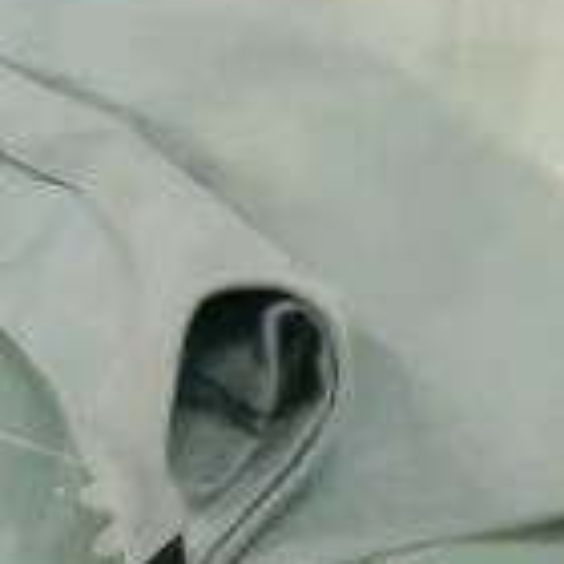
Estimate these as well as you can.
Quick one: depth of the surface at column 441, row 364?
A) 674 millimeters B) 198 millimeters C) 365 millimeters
C

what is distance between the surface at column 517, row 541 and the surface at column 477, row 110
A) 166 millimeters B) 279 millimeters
A

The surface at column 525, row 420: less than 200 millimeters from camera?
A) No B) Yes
A

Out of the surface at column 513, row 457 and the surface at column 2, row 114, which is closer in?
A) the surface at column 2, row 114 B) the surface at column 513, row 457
B

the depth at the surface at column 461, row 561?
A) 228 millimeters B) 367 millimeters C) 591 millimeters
B

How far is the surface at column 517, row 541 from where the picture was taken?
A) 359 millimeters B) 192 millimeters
A

